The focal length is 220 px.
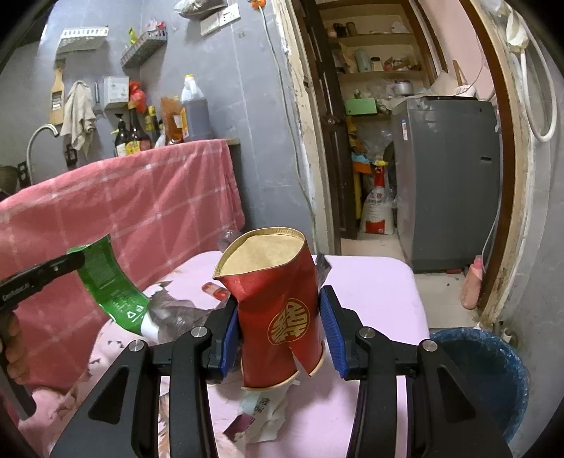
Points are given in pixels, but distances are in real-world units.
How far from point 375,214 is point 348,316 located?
4.802 feet

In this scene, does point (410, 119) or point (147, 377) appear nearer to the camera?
point (147, 377)

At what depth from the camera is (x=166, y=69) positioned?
62.0 cm

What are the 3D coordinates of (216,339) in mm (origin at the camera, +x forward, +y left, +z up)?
(73, 24, -40)

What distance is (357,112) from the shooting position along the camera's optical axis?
1.357 meters

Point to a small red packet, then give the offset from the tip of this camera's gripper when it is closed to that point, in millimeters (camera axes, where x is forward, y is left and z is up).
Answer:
(215,291), offset (197, 103, -53)

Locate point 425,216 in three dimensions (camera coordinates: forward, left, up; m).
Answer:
(0.816, -0.659, 0.083)

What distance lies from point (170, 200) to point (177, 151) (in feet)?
0.380

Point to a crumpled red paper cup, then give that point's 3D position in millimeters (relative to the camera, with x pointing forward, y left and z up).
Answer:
(275,303), at (97, 2, -32)

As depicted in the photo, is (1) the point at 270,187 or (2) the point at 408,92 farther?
(2) the point at 408,92

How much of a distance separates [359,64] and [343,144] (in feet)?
2.870

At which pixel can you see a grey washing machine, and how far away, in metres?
(448, 183), 0.713 metres

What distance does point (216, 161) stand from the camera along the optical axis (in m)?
0.548

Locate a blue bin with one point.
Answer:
[486, 373]

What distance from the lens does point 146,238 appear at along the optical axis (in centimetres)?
37.0

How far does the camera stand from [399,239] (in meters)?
1.264

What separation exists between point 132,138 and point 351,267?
771 mm

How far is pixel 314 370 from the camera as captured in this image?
0.390 feet

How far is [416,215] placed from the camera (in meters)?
0.832

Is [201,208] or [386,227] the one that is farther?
[386,227]

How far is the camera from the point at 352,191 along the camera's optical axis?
1352 millimetres
